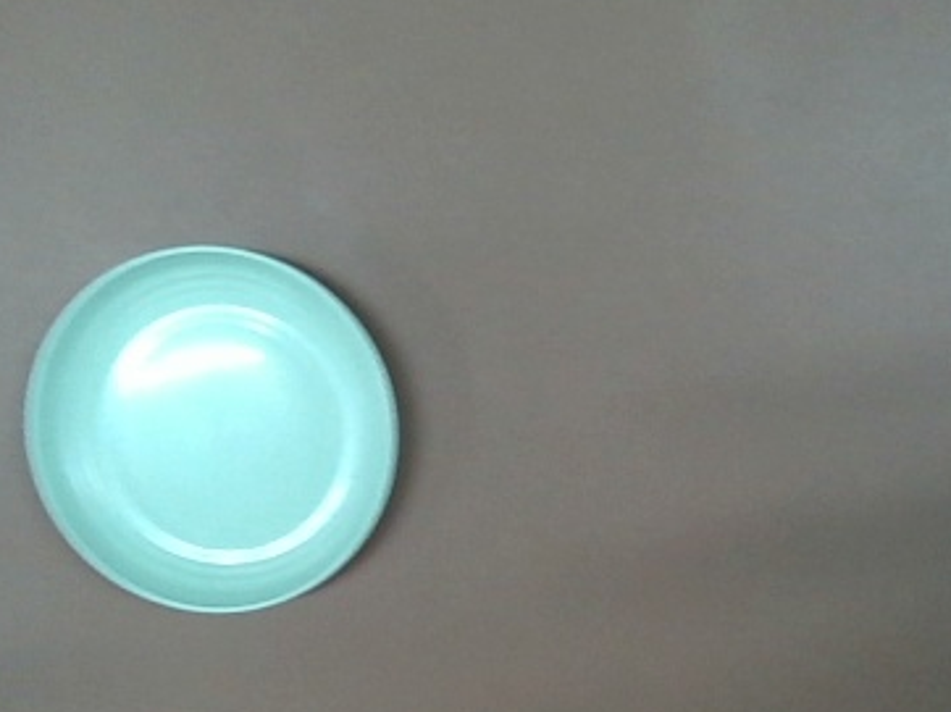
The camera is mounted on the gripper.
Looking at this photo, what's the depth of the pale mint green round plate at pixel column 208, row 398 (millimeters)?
568 millimeters
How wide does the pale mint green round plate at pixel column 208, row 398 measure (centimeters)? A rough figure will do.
20 centimeters
